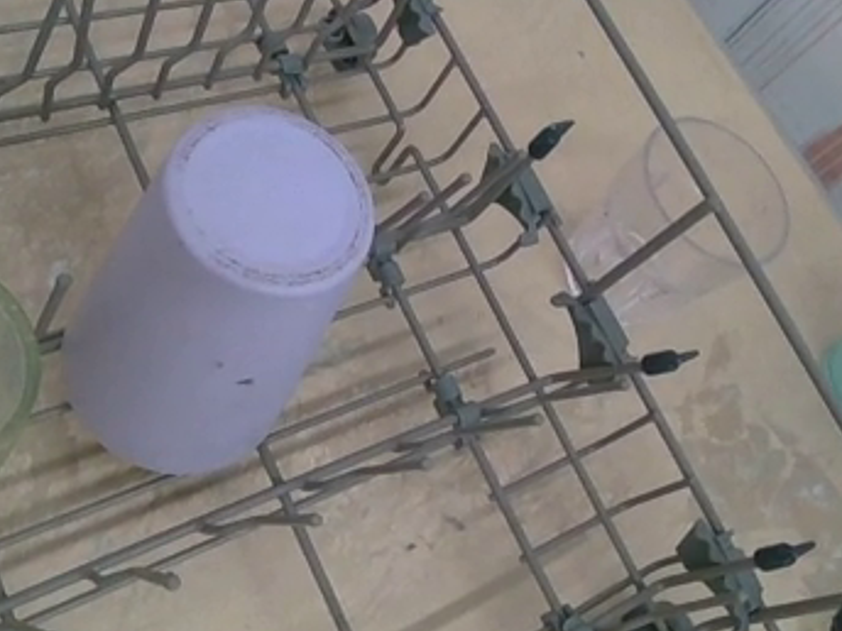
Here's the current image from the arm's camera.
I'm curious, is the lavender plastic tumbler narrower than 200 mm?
Yes
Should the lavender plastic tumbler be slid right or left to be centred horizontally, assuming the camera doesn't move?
Right
